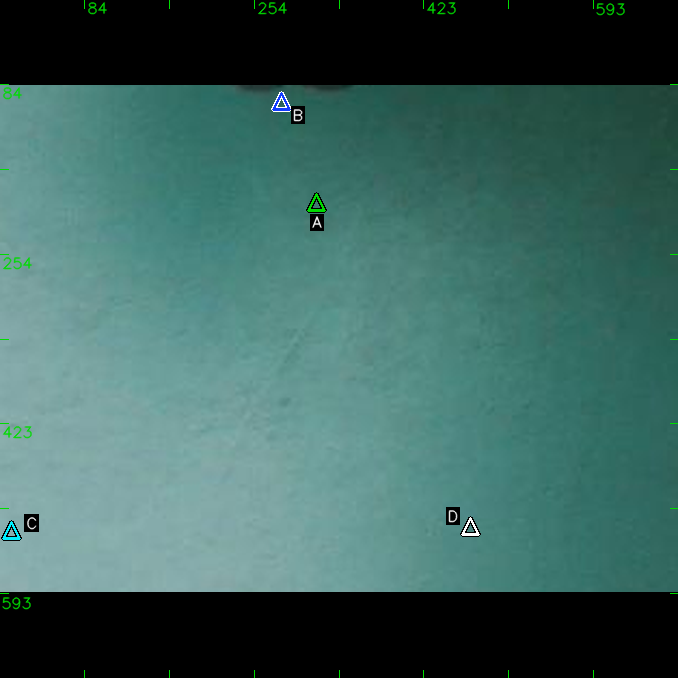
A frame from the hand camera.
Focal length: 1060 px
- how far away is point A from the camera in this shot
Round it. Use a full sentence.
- The distance from the camera to point A comes out to 0.27 m.
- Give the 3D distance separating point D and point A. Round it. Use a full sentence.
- Measured in 3D, the distance from point D to point A is 0.09 m.
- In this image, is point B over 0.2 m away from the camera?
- yes
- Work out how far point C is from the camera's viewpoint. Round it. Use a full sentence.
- The picture puts point C at a depth of 0.26 m.
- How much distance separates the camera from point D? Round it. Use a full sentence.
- Point D appears at a camera distance of 0.28 m.
